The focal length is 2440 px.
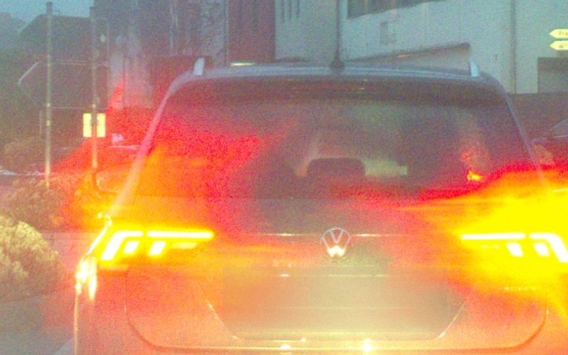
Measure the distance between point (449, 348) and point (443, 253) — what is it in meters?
0.30

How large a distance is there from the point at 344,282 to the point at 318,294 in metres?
0.09

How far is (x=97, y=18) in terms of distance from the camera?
973 inches

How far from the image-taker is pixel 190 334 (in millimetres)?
7741

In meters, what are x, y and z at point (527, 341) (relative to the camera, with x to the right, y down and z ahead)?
(0.77, 0.52, 7.72)

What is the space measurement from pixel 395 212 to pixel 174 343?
2.67ft

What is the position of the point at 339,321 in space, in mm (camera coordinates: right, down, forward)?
(176, 452, 7734)

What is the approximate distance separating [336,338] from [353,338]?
0.06 meters

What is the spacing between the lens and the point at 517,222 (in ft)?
25.6

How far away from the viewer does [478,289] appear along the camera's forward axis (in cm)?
777

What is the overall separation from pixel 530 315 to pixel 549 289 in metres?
0.10

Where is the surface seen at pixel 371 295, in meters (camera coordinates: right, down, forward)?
(0.28, 0.37, 7.76)

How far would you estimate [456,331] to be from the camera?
773cm

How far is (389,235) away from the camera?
777 cm

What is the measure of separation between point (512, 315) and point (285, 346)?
73 centimetres

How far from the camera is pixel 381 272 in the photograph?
7.75 meters

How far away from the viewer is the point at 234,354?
7730mm

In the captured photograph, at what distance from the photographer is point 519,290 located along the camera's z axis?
769cm
